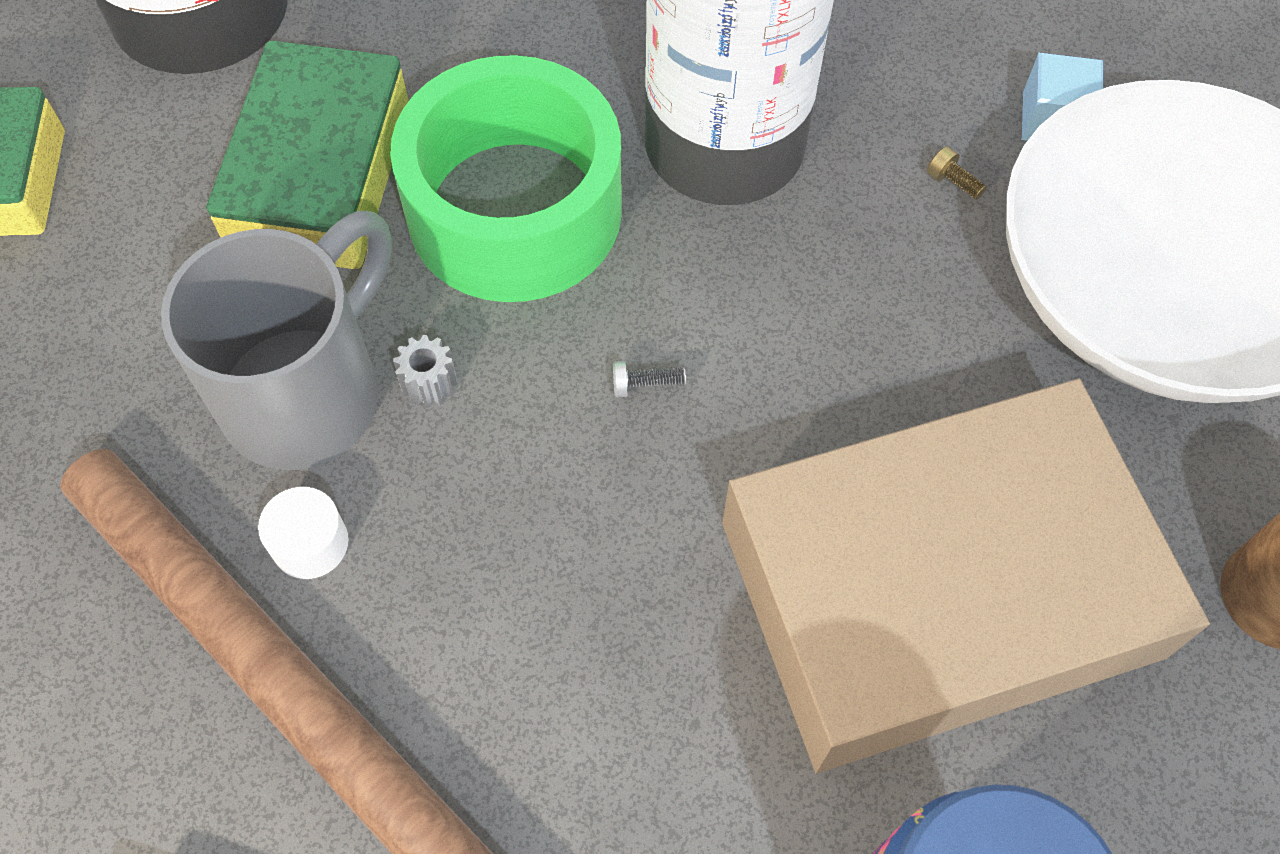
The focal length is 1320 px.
Compute the depth of the mug @ (270,325) in camera coordinates.
Answer: around 56 cm
Using depth, how far is the bolt @ (644,377) from point (196,795)?
Answer: around 24 cm
Who's farther from the camera here, point (638,67) or point (973,473)?
Answer: point (638,67)
Distance of the mug @ (270,325) relative to point (191,630)?
Answer: around 14 cm
Estimate the distance from the camera to the bolt @ (644,377).
Answer: around 55 cm
What distance is point (191,630) from the camera at?
Answer: around 50 cm
